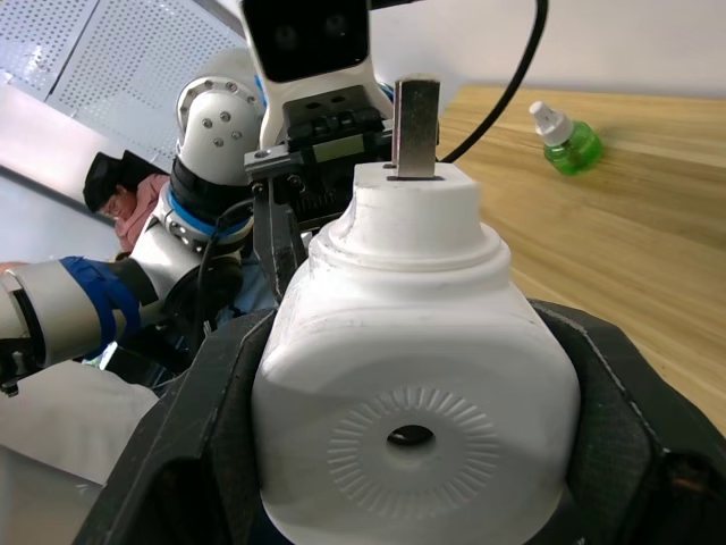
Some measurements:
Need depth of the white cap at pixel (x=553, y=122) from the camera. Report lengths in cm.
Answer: 40.2 centimeters
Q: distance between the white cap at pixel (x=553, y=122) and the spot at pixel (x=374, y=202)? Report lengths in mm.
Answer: 391 millimeters
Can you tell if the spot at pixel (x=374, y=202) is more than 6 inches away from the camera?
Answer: no
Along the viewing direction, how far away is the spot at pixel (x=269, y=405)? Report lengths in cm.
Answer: 7.1 centimeters
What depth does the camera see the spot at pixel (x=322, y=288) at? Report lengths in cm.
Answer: 7.6 centimeters
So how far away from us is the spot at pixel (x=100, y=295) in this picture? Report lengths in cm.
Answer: 29.1 centimeters
